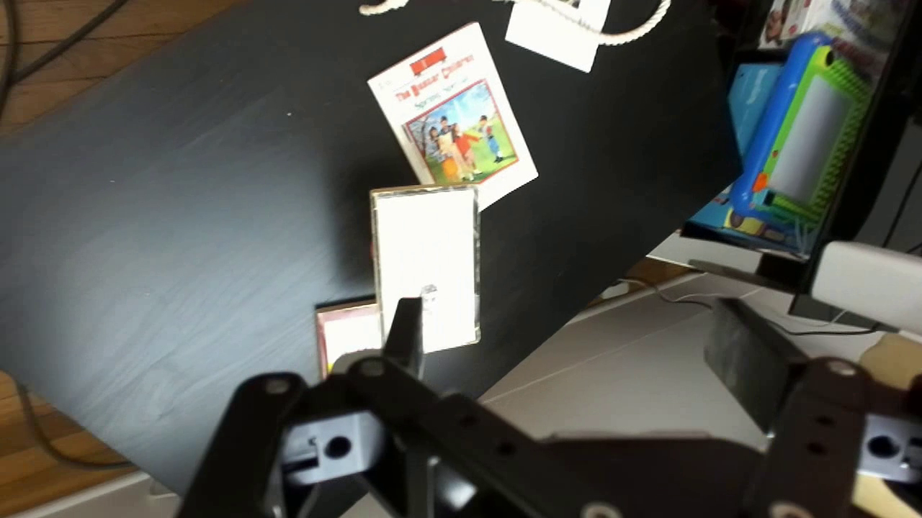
1. For a 3 inches opening, is the book located at (440, 94) narrow enough?
A. No B. Yes
A. No
2. What size is the book located at (440, 94) along its longest edge?
A. 7.5 inches B. 4.5 inches C. 2.7 inches
A. 7.5 inches
3. Say the depth of the book located at (440, 94).
A. 32.8 inches B. 22.6 inches
B. 22.6 inches
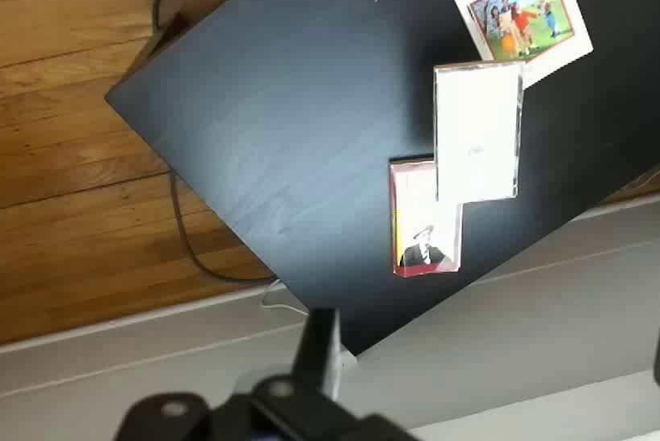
4. Say the depth of the book located at (425, 218).
A. 60.4 inches B. 34.7 inches C. 19.9 inches D. 105.0 inches
B. 34.7 inches
